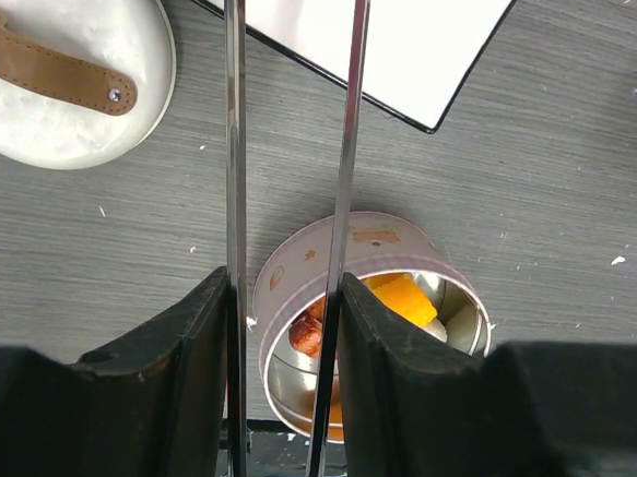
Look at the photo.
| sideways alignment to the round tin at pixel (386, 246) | Right by 2.2 in. |
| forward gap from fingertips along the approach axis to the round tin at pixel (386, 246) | 2.3 in. |
